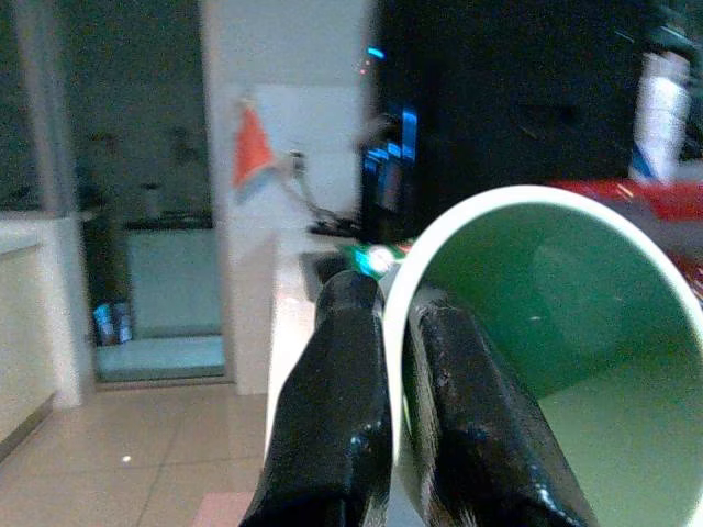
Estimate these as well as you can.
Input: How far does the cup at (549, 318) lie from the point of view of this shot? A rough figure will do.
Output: 0.13 m
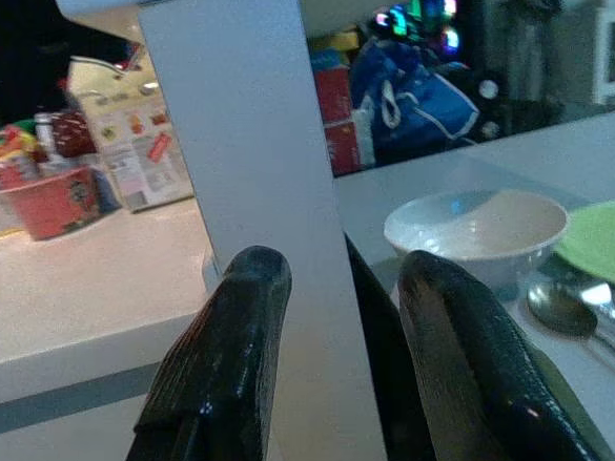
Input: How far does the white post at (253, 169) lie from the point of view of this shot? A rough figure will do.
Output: 0.27 m
